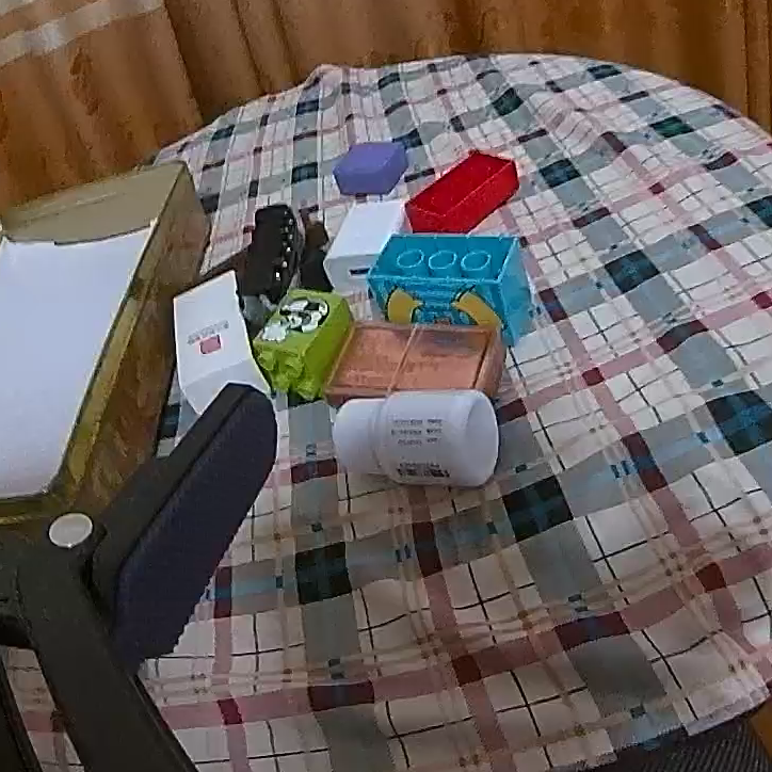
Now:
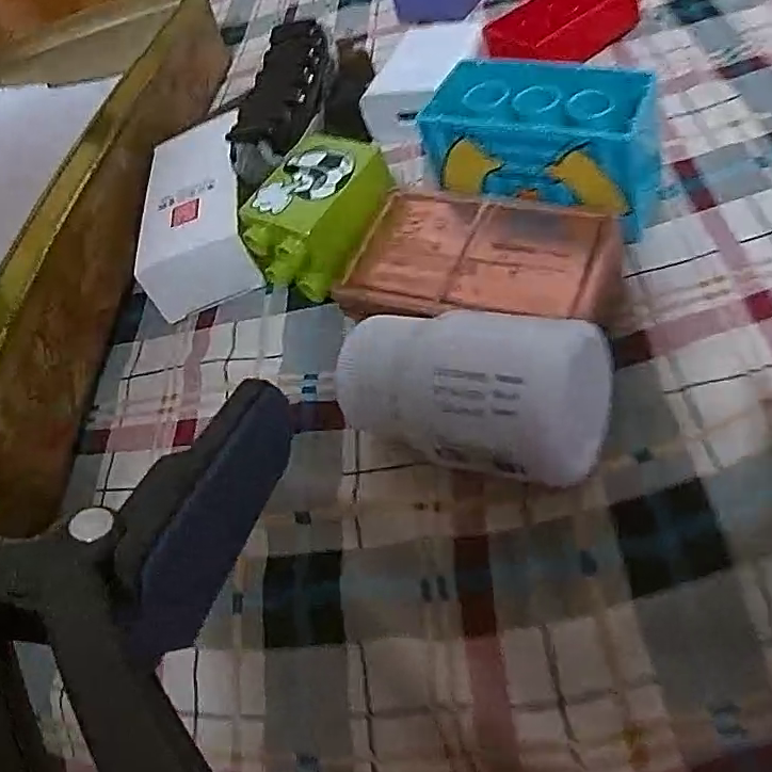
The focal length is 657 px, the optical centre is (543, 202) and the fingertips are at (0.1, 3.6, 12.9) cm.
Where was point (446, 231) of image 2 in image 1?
[391, 348]
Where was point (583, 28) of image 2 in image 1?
[476, 199]
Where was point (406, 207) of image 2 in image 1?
[364, 334]
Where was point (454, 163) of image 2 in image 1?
[393, 305]
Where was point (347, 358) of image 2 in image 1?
[337, 428]
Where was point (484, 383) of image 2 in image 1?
[421, 425]
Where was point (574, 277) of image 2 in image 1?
[472, 368]
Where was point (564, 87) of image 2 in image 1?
[459, 251]
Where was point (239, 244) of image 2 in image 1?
[253, 365]
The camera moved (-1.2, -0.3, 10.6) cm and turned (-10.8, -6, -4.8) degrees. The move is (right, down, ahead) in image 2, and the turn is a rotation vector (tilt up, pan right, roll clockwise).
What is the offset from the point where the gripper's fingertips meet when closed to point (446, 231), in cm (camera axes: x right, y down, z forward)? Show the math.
In image 1: (391, 348)
Lens distortion: too large to triangulate
Depth ≈ 18.3 cm
Right of the camera = (x - centre x) · depth / focal length = (446 - 543) · 18.3 / 657 = -2.7 cm
Down from the camera = (y - centre y) · depth / focal length = (231 - 202) · 18.3 / 657 = 0.8 cm
Offset = (right, down, depth) - fingertips = (-2.7, 0.8, 18.3) - (0.1, 3.6, 12.9) = (-2.8, -2.8, 5.4) cm
Between the fingers? no
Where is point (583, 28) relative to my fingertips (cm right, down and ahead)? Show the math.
In image 1: (476, 199)
Lens distortion: too large to triangulate
Depth ≈ 25.3 cm
Right of the camera ≈ 1.6 cm
Down from the camera ≈ -6.9 cm
Offset = (right, down, depth) - fingertips = (1.6, -6.9, 25.3) - (0.1, 3.6, 12.9) = (1.5, -10.5, 12.4) cm
Between the fingers? no
